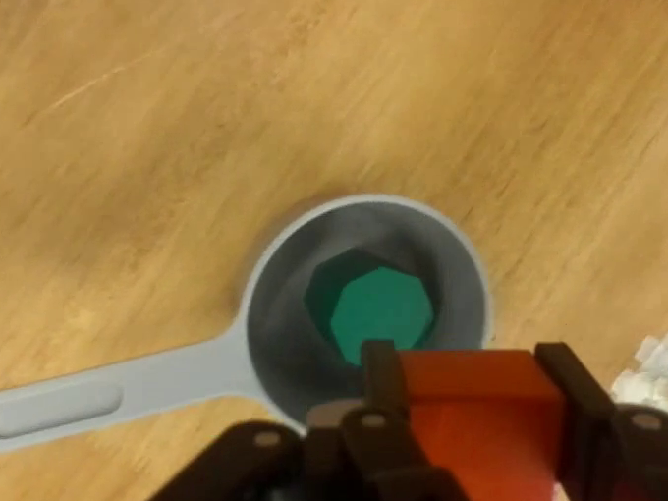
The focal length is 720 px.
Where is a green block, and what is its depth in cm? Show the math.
Pixel: (367, 303)
Opposite edges: (319, 330), (420, 280)
Apparent size = sqrt((420 - 319)**2 + (330 - 280)**2) = 113 px
Physical size ~ 4.0 cm
Distance from the camera = focal length * physical size / apparent size = 720 * 4.0 / 113 = 25.5 cm
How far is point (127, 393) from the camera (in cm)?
22.1
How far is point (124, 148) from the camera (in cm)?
26.0
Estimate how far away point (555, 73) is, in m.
0.295
